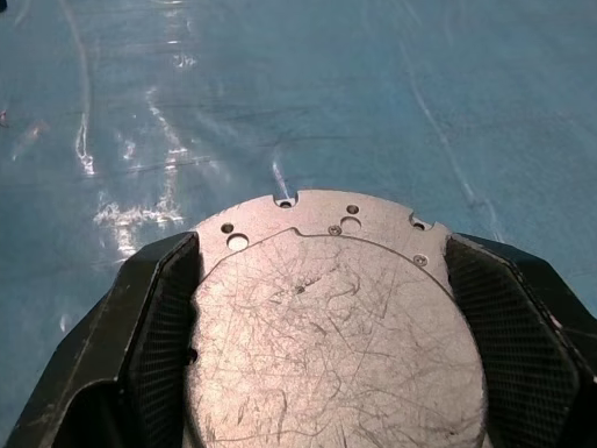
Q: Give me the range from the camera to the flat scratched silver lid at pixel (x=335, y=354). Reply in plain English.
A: The flat scratched silver lid at pixel (x=335, y=354) sits 8.3 cm from the camera.
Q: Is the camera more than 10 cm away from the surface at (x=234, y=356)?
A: no
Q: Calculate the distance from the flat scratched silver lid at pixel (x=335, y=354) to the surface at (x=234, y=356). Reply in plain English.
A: Taking depth into account, the flat scratched silver lid at pixel (x=335, y=354) and the surface at (x=234, y=356) are 1.8 cm apart.
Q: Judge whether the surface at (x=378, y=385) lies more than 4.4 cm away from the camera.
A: yes
